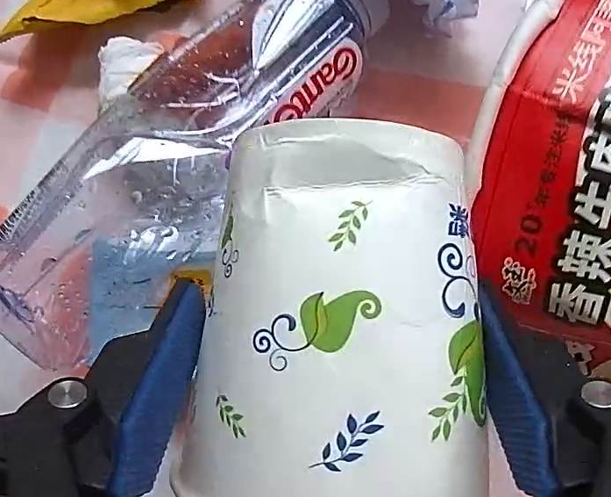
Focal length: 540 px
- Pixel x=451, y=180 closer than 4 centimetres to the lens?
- No
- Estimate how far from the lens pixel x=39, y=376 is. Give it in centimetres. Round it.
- 23 centimetres
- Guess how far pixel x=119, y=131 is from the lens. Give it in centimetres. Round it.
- 16 centimetres
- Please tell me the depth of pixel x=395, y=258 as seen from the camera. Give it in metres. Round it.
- 0.09 metres
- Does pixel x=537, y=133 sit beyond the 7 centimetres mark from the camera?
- Yes
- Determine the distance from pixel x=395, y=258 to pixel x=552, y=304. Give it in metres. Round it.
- 0.06 metres
